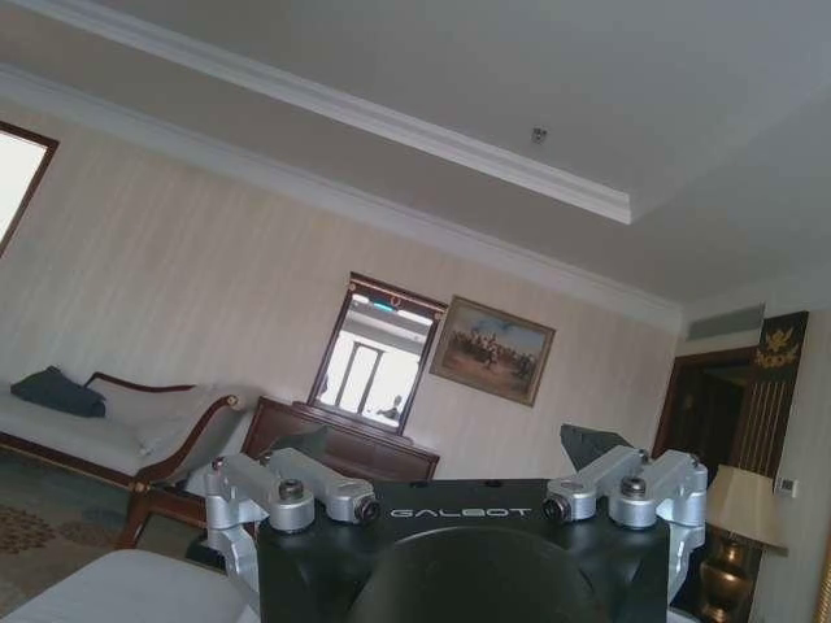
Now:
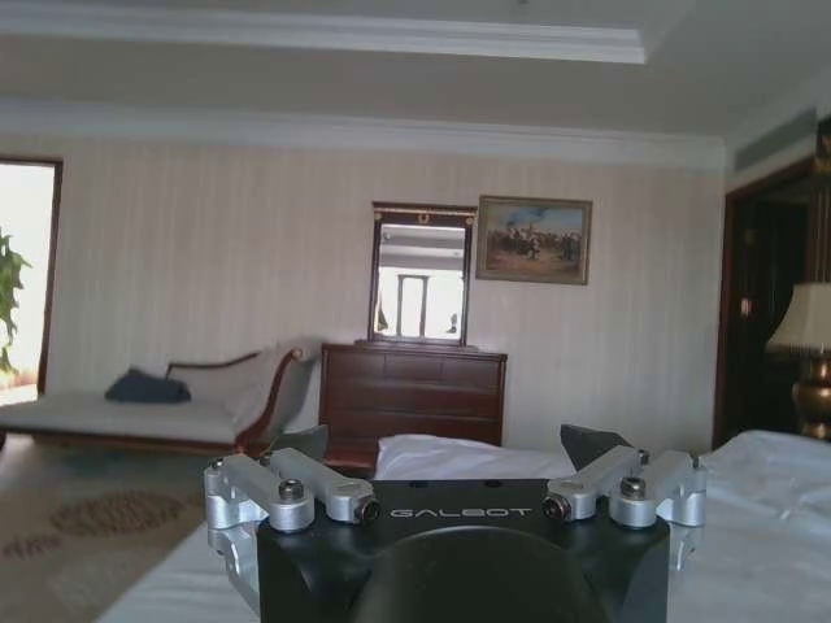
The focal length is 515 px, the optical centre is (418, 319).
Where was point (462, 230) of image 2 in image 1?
[429, 321]
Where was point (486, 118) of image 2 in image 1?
[478, 227]
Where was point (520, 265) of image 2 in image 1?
[474, 371]
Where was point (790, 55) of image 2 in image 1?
[751, 255]
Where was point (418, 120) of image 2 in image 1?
[416, 209]
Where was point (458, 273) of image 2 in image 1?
[415, 357]
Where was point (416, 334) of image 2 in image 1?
[355, 409]
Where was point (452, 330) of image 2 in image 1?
[392, 413]
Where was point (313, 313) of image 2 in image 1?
[260, 362]
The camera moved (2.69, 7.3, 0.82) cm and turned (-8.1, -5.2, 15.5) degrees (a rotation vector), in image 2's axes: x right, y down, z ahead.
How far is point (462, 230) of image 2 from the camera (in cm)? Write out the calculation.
Same point in image 1: (429, 321)
Lens distortion: small
Without the rotation = (429, 321) rotated by (8.1, 5.2, -15.5) degrees = (466, 239)
Parallax in y = 239 - 230 = 9 px, too small to triangulate
Estimated depth ≈ 364.3 cm
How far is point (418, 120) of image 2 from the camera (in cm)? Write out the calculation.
Same point in image 1: (416, 209)
Lens distortion: small
Without the rotation = (416, 209) rotated by (8.1, 5.2, -15.5) degrees = (422, 129)
Parallax in y = 129 - 120 = 9 px, too small to triangulate
Estimated depth ≈ 361.0 cm
